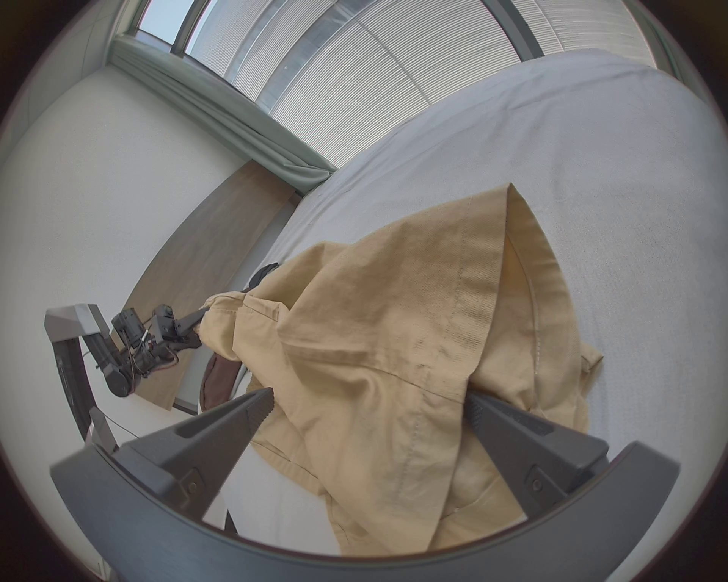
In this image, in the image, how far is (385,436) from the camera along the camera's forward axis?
89mm

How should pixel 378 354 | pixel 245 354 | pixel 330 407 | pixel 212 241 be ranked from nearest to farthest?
pixel 378 354
pixel 330 407
pixel 245 354
pixel 212 241

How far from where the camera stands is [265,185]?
3.676 ft

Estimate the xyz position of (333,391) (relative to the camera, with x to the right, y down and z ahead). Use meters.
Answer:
(-0.023, 0.076, 0.137)

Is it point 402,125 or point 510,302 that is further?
point 402,125

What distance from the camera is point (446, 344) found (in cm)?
8.6

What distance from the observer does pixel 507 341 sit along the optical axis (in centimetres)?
7.3

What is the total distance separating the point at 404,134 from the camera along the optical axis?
1.874 feet

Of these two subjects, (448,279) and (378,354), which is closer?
(448,279)

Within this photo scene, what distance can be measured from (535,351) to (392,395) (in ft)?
0.239

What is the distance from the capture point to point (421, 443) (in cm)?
7.3

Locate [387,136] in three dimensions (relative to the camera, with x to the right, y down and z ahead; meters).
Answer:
(0.110, -0.713, 0.758)

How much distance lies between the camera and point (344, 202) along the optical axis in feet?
1.660

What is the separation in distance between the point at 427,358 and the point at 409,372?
0.012m

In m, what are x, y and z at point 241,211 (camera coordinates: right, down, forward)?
(-0.711, -0.461, 0.986)

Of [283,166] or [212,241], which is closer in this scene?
[212,241]

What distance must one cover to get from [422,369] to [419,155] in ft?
1.398

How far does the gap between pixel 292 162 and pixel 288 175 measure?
0.085 metres

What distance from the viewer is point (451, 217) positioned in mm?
92

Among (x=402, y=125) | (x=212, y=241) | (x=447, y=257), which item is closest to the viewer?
(x=447, y=257)

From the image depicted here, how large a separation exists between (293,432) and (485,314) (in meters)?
0.217

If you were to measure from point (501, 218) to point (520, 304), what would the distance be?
0.041m

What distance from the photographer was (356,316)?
125mm
